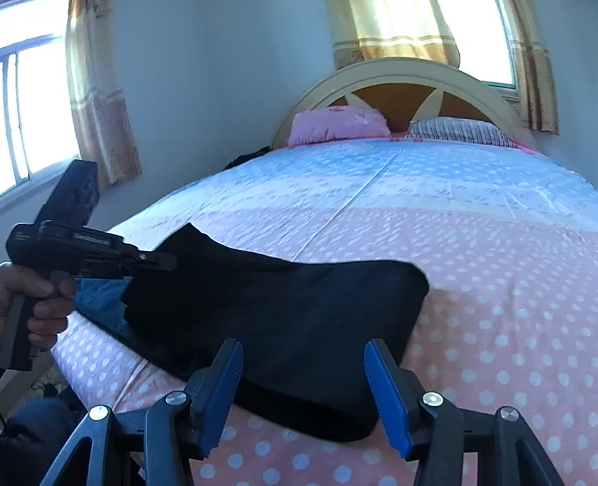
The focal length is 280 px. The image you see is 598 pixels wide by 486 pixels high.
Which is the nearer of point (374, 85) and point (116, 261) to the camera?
point (116, 261)

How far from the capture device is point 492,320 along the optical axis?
16.8cm

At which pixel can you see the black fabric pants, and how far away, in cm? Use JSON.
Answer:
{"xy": [280, 314], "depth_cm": 20.5}

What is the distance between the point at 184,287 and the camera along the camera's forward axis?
0.243m

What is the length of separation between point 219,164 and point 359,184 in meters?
1.974

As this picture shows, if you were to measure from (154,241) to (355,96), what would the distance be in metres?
1.734

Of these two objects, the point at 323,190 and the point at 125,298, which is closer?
the point at 125,298

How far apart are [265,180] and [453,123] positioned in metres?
1.251

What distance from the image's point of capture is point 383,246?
1.002 feet

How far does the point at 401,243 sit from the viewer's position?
0.999ft

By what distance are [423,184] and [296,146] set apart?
46.88 inches

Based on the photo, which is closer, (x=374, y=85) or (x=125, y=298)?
(x=125, y=298)

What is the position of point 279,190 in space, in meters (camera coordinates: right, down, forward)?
(-0.045, -0.119, 0.621)

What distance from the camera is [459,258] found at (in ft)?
0.829

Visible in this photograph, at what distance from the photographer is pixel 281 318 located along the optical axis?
20.0cm

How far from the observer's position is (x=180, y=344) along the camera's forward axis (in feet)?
0.643

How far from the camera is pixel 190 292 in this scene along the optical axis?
0.241 meters

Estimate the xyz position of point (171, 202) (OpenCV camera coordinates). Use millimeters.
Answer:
(-396, -132, 790)
